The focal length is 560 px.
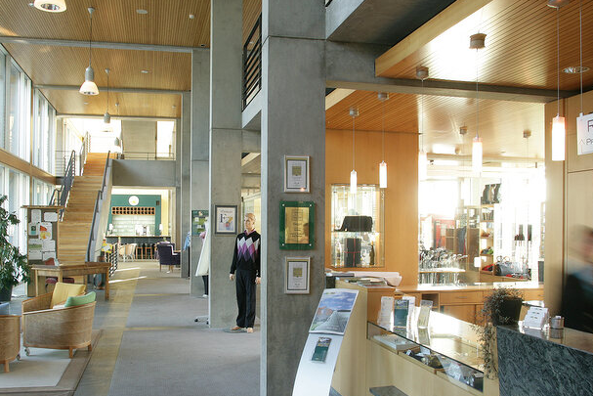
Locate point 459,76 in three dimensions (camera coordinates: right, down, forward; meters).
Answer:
(1.71, -1.26, 6.05)

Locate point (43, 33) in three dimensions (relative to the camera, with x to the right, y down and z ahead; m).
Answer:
(-5.87, -3.78, 13.03)

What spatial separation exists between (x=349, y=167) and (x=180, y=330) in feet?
13.2

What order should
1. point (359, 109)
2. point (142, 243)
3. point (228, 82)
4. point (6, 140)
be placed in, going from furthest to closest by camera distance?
1. point (142, 243)
2. point (6, 140)
3. point (228, 82)
4. point (359, 109)

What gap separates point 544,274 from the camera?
269 inches

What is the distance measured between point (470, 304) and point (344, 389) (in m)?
4.31

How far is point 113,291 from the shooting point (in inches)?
569

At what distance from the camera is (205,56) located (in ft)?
44.4

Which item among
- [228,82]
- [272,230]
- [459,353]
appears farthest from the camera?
[228,82]

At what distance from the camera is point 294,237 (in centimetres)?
503

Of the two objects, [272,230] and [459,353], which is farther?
[272,230]

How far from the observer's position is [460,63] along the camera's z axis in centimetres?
549

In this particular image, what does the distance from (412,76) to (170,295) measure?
953cm

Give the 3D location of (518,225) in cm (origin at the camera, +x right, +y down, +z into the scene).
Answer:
(487, 62, 1253)

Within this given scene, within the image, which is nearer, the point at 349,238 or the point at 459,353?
the point at 459,353

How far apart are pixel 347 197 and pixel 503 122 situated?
284 cm

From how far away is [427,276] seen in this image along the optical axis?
10258 millimetres

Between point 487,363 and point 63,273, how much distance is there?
11077mm

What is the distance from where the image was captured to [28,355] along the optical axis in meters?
7.18

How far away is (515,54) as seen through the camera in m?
5.21

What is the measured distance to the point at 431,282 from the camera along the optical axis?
10278 mm

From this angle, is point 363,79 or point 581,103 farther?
point 581,103

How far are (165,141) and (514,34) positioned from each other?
27.6m
